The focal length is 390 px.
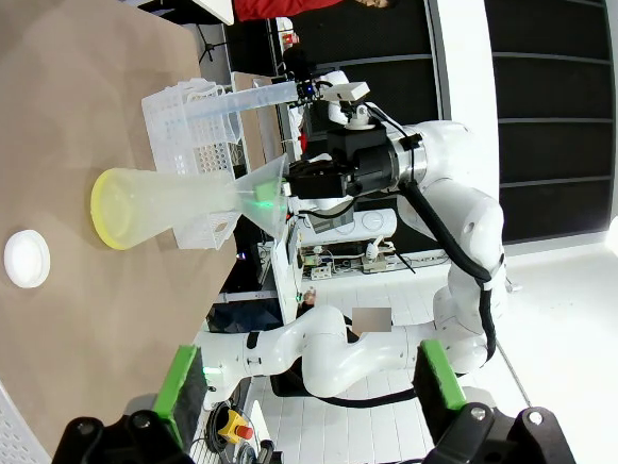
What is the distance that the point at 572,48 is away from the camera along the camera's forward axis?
12.175 feet

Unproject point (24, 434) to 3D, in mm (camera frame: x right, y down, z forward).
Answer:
(-189, 132, 179)

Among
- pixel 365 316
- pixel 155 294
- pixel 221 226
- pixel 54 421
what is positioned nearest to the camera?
pixel 54 421

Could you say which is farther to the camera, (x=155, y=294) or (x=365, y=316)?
(x=365, y=316)

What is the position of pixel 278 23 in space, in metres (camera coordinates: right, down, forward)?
(-0.339, -2.292, 3.817)

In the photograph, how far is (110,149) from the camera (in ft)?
1.51

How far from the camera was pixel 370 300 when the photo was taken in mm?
4736

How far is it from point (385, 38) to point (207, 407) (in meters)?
4.54

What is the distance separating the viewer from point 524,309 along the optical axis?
3962 mm

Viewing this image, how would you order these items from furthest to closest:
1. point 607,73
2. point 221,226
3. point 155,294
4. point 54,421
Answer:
point 607,73 → point 221,226 → point 155,294 → point 54,421

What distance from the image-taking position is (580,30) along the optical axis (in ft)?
11.75

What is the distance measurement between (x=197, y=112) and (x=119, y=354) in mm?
390

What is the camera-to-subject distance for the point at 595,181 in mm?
4405

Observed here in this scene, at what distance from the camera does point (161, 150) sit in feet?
1.92

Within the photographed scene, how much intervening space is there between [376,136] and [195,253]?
0.43 meters

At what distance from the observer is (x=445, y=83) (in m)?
4.26

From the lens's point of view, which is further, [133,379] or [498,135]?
[498,135]

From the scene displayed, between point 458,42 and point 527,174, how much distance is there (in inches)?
76.68

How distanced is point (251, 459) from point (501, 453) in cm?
116.0

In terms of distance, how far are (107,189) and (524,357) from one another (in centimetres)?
395.3

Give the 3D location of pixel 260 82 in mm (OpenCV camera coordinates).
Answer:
(-300, -919, 2238)

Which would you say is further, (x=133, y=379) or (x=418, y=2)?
(x=418, y=2)

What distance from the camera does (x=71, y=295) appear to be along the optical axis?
35.4 cm
